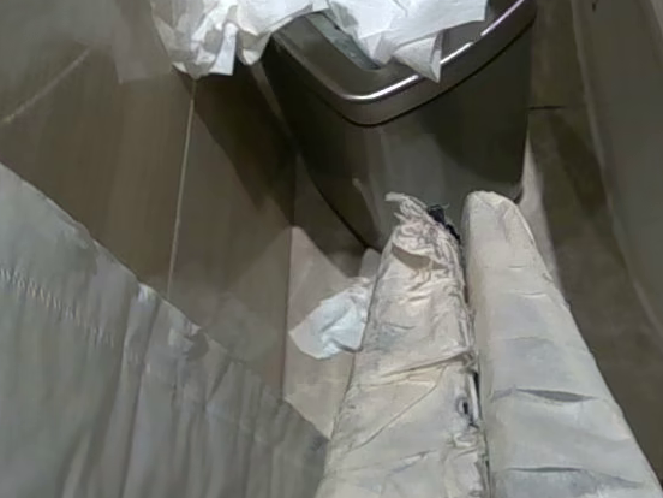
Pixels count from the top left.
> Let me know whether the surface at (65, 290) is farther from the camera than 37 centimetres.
No.
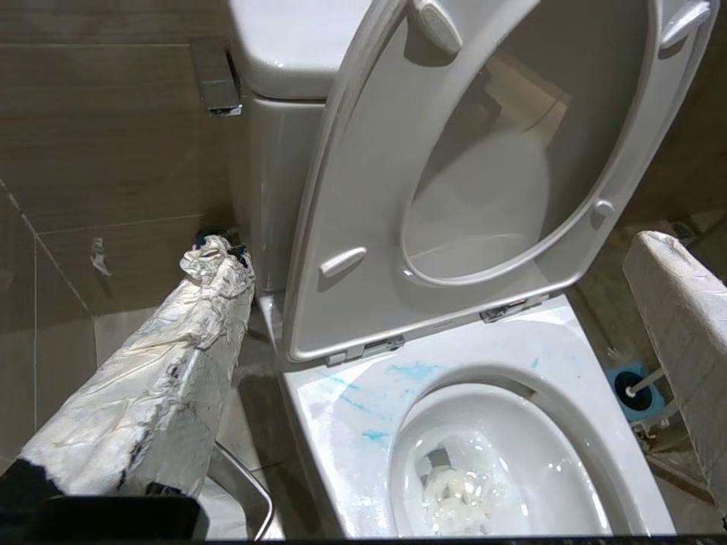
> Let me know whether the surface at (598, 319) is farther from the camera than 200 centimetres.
No.
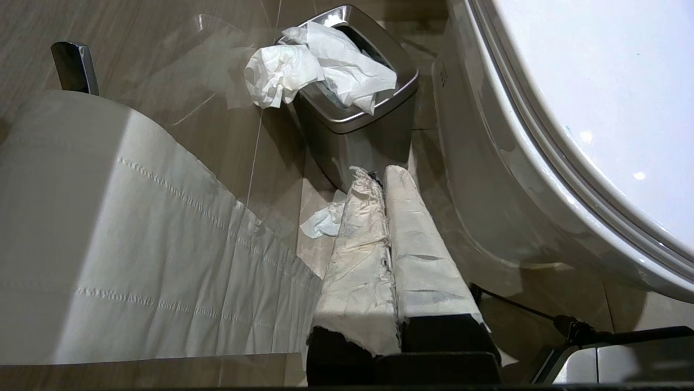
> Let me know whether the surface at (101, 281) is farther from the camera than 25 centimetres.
No.
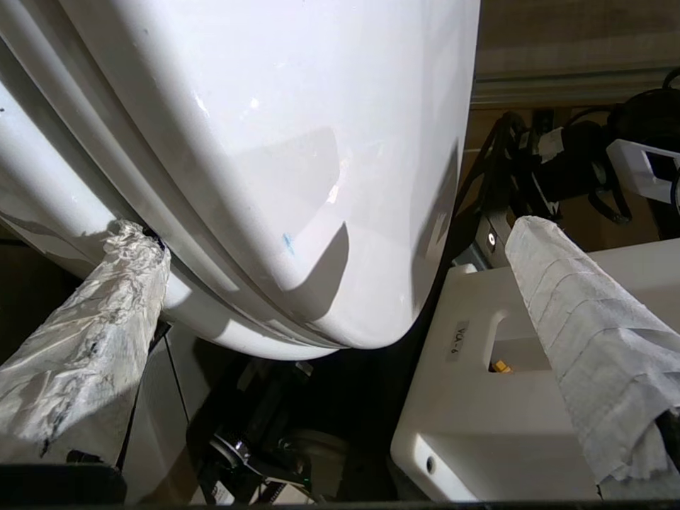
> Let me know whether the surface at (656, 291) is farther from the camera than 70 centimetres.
No.
